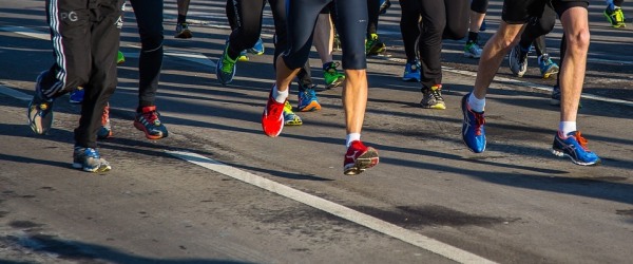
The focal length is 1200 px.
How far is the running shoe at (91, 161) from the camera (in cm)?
731.2
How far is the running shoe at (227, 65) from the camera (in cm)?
1039.1
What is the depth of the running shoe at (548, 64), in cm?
1194.5
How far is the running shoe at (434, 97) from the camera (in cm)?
1007.8
